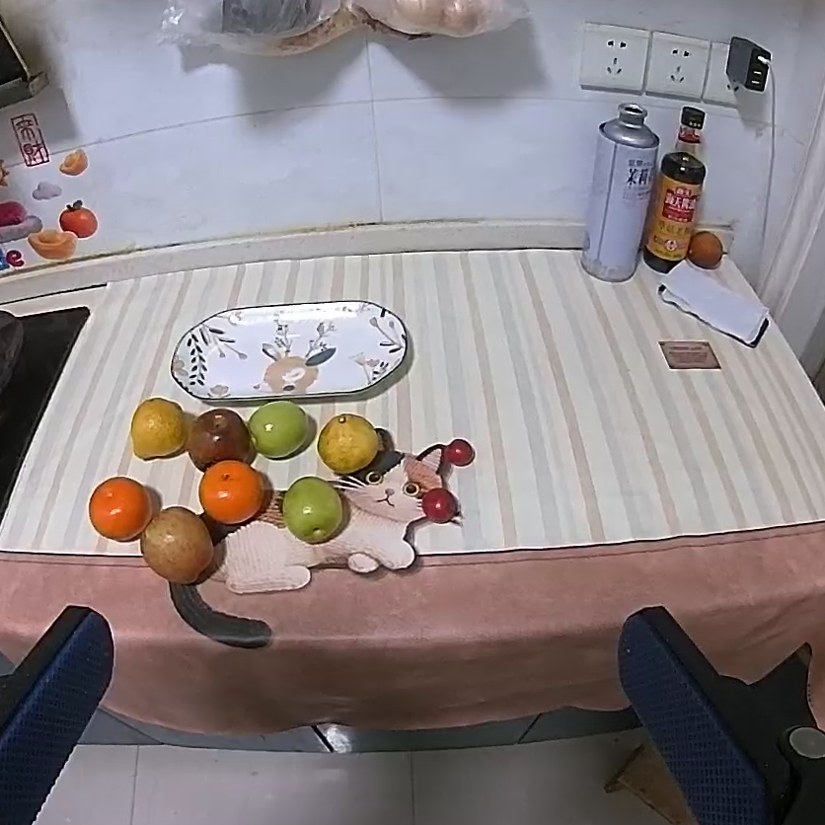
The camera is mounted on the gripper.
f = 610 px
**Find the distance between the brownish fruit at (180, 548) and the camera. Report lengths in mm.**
513 mm

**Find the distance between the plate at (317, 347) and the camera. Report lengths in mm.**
725 mm

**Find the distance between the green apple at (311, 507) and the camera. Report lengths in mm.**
540 mm

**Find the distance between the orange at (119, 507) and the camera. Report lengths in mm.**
553 mm

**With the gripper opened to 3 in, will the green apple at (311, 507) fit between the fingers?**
Yep

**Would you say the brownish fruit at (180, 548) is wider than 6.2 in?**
Nope

